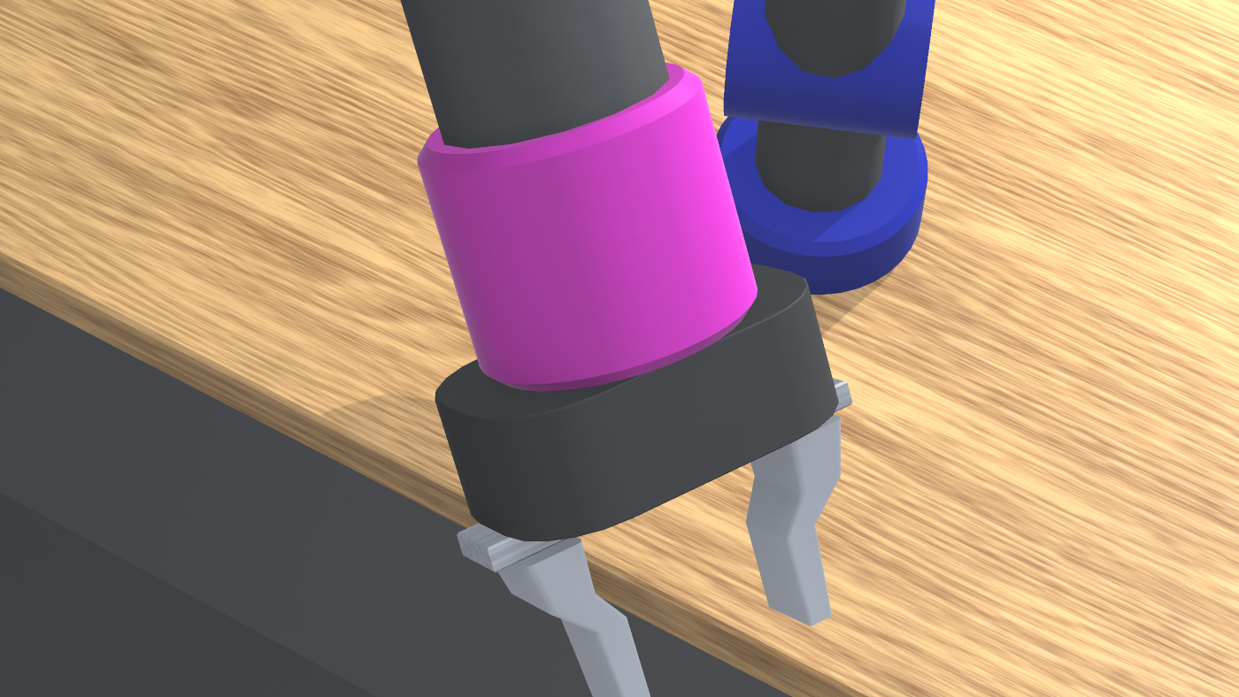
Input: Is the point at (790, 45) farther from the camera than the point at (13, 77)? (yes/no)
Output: no
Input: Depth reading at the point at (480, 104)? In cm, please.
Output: 52.8 centimeters
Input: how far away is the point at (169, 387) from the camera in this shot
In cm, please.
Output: 208.5 centimeters
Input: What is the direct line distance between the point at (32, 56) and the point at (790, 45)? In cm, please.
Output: 35.5 centimeters
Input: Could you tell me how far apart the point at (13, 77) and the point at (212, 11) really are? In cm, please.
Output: 8.8 centimeters
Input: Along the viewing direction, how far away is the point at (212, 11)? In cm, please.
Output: 110.3 centimeters
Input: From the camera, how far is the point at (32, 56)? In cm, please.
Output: 109.1 centimeters
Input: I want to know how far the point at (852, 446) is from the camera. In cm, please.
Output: 98.9 centimeters
